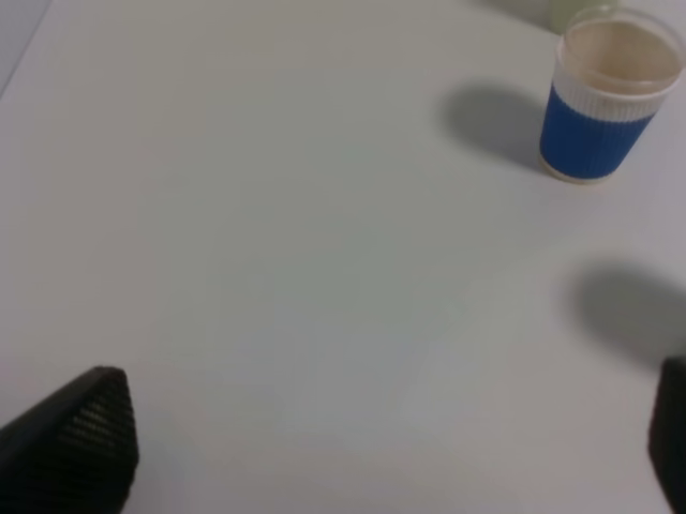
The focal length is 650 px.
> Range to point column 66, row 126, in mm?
It's roughly 545 millimetres from the lens.
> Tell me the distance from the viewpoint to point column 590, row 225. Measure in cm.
47.1 centimetres, roughly.
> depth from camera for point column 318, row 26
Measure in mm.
It's about 637 millimetres away.
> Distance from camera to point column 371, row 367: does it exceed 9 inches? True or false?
True.
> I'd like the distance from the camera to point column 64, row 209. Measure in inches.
About 19.1 inches.
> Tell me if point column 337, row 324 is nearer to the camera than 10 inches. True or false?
False.
